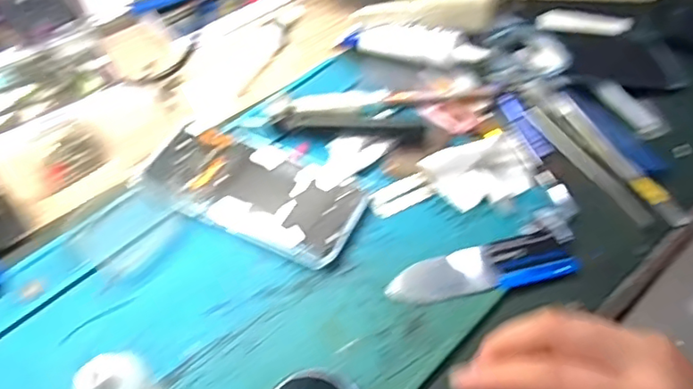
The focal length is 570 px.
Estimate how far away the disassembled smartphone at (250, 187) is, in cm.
41.8
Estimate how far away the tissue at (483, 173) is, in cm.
42.0
